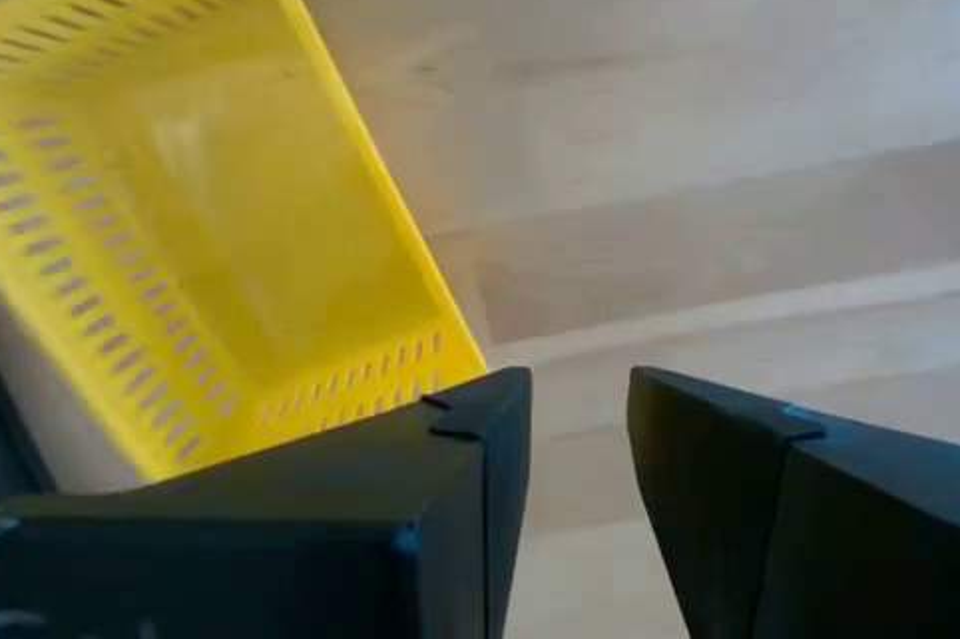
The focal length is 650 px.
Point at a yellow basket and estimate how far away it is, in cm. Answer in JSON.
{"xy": [130, 144], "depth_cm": 21.2}
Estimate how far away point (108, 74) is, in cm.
20.0
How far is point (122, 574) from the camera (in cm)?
3.7
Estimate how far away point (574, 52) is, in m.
0.218
